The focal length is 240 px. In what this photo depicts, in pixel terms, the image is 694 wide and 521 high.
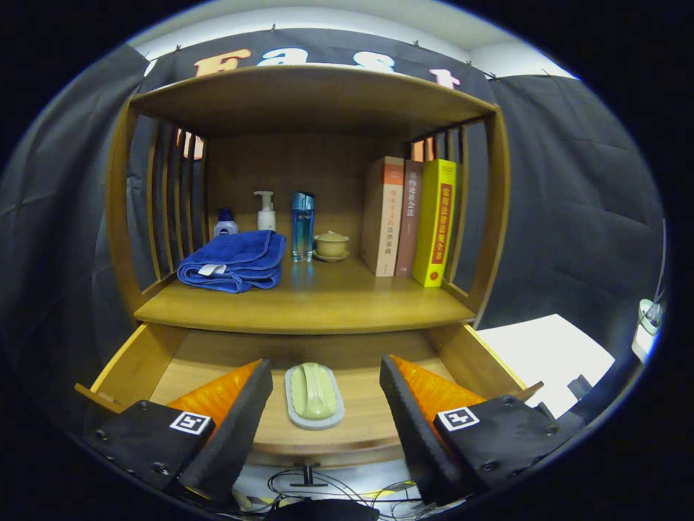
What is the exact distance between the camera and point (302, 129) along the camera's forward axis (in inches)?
19.37

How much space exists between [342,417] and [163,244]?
0.453m

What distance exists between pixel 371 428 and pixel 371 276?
0.331m

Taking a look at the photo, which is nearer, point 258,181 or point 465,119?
point 465,119

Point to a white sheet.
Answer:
(548, 351)

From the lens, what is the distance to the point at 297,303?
0.344 metres

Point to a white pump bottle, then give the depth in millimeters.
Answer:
(267, 211), 535 millimeters

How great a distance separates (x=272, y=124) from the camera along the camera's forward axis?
438 millimetres

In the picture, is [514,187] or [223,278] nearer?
[223,278]

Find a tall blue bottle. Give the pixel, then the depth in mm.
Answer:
[303,226], 541 mm

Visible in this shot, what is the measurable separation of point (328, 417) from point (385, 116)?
594 mm

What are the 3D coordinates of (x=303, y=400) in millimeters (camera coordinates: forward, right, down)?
(262, -53, 216)

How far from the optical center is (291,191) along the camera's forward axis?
0.565 meters

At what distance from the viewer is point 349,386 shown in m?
0.324

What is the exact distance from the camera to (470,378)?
28.9cm

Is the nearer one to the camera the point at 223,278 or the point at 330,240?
the point at 223,278

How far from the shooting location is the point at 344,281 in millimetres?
444

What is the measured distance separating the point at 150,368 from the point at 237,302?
203 mm

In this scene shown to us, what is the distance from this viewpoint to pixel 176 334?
334mm

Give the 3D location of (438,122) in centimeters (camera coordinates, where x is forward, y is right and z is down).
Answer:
(37.6, 19.4, -32.1)

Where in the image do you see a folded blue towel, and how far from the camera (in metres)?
[232, 265], 0.369 metres

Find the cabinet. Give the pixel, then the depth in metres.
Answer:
(309,196), 0.517 metres

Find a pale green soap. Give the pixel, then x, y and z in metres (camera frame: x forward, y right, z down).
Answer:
(313,389), at (0.275, -0.041, 0.201)
